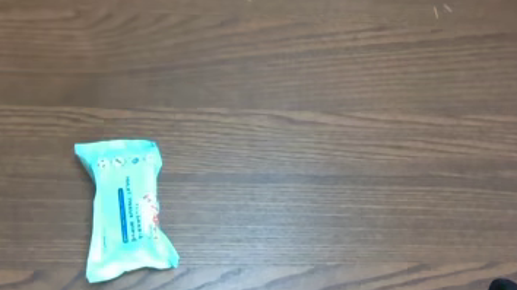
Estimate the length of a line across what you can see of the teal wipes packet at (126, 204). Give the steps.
Real size ≈ 11.8 cm
Edge pixels: (119, 141), (133, 268)
Apparent size = √((133 − 119)² + (268 − 141)²) = 128 px
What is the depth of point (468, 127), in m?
0.528
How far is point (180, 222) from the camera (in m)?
0.446
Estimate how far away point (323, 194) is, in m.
0.475
